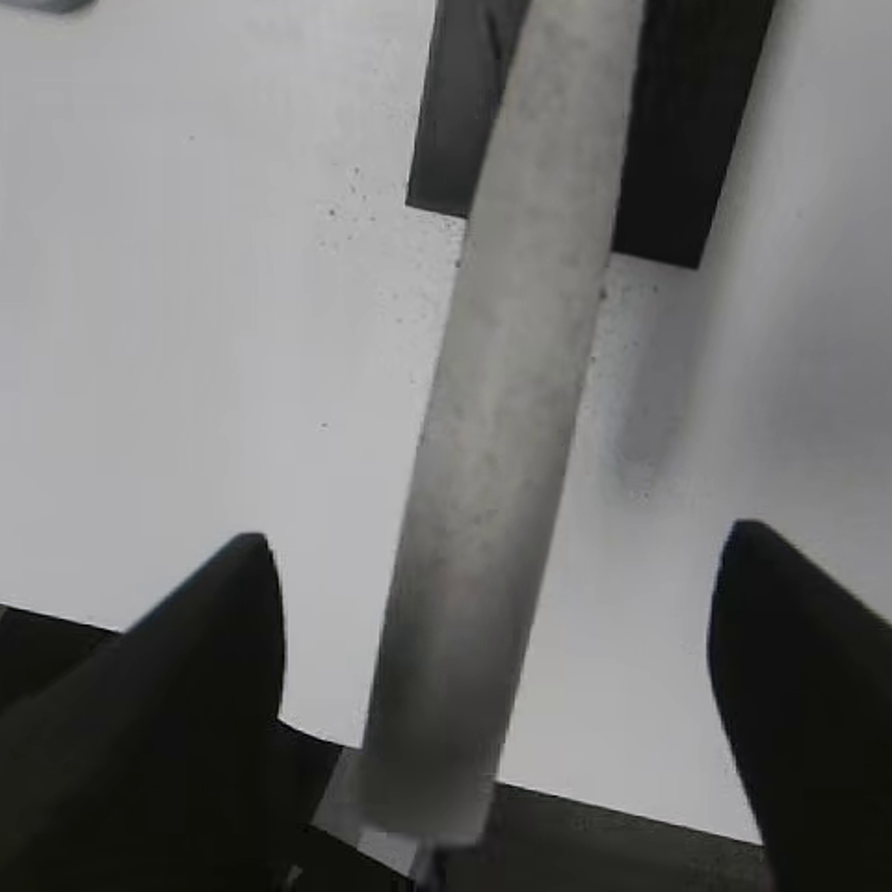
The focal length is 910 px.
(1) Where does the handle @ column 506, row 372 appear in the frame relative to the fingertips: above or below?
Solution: above
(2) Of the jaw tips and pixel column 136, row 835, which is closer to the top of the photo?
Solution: the jaw tips
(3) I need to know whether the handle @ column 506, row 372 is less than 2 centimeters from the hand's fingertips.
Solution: no
